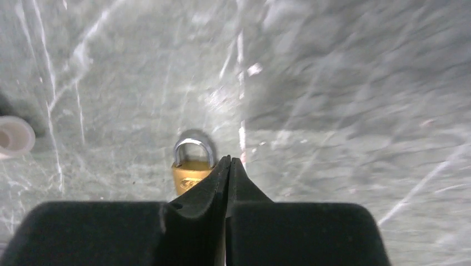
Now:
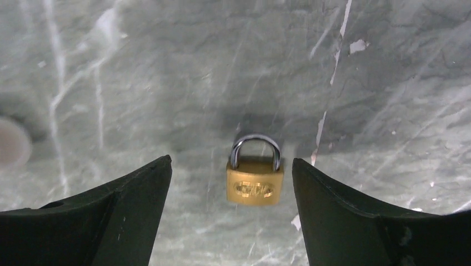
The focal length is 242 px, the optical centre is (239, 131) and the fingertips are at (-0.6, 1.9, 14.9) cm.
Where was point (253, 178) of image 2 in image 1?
[194, 174]
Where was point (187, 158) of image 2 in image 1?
[145, 155]
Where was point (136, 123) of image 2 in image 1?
[106, 125]
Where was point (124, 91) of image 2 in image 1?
[95, 101]
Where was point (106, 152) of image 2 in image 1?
[87, 147]
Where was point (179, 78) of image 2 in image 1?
[131, 92]
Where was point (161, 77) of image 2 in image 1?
[119, 91]
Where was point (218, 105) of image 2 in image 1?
[161, 113]
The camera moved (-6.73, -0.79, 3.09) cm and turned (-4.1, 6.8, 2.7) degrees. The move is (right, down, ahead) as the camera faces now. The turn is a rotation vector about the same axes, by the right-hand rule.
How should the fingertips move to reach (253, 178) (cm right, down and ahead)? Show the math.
Match in image 1: (194, 174)
Lens distortion: small
With the camera's turn undone = (194, 174) rotated by (4.1, -6.8, -2.7) degrees = (166, 160)
Shift in x = 166 - 253 = -87 px
Pixels from centre = 166 - 239 = -73 px
Depth = (focal length * move right - pixels from centre * move ahead) / shift = (242 * (-6.73) - (-73) * 3.09) / (-87) = (-1628.66 - (-225.57)) / (-87) = -1403.09 / (-87) = 16.1 cm
Right of the camera = (x - centre x) * depth / focal length = (253 - 239) * 16.1 / 242 = 0.9 cm
Down from the camera = (y - centre y) * depth / focal length = (178 - 131) * 16.1 / 242 = 3.1 cm
Offset = (right, down, depth) - fingertips = (0.9, 3.1, 16.1) - (-0.6, 1.9, 14.9) = (1.5, 1.2, 1.2) cm
If I closed now, would that point be between the fingertips? maybe
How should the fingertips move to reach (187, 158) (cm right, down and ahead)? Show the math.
Match in image 1: (145, 155)
Lens distortion: small
With the camera's turn undone = (145, 155) rotated by (4.1, -6.8, -2.7) degrees = (112, 144)
Shift in x = 112 - 187 = -75 px
Pixels from centre = 112 - 239 = -127 px
Depth = (focal length * move right - pixels from centre * move ahead) / shift = (242 * (-6.73) - (-127) * 3.09) / (-75) = (-1628.66 - (-392.43)) / (-75) = -1236.23 / (-75) = 16.5 cm
Right of the camera = (x - centre x) * depth / focal length = (187 - 239) * 16.5 / 242 = -3.5 cm
Down from the camera = (y - centre y) * depth / focal length = (158 - 131) * 16.5 / 242 = 1.8 cm
Offset = (right, down, depth) - fingertips = (-3.5, 1.8, 16.5) - (-0.6, 1.9, 14.9) = (-2.9, -0.1, 1.6) cm
If I closed now, would that point be between the fingertips? maybe
